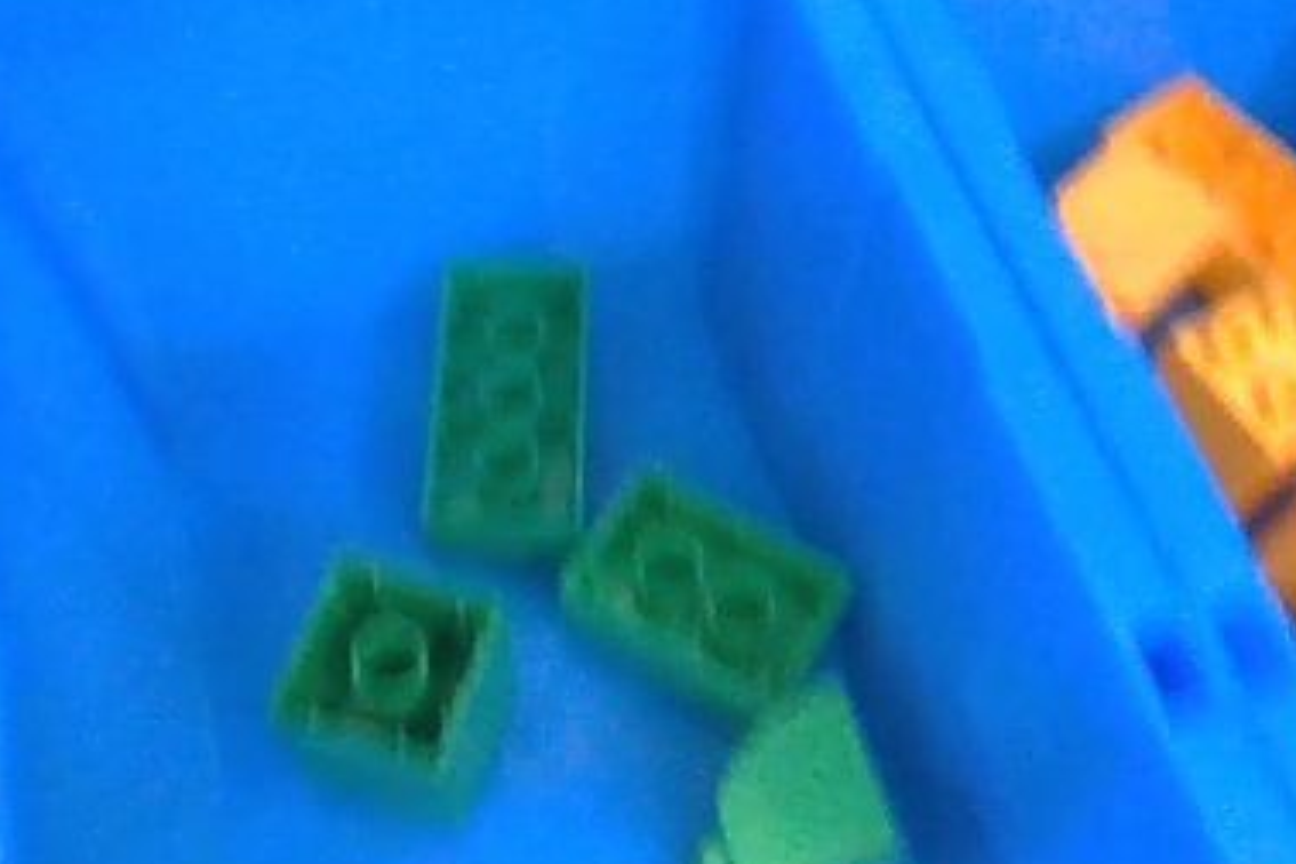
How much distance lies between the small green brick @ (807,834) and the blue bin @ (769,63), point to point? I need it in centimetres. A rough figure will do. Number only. 14
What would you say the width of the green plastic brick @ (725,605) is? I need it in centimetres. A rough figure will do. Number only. 3
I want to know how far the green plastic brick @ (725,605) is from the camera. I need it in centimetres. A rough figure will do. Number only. 27
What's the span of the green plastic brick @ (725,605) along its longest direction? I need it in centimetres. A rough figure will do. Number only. 5
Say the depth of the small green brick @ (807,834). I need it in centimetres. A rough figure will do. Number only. 23
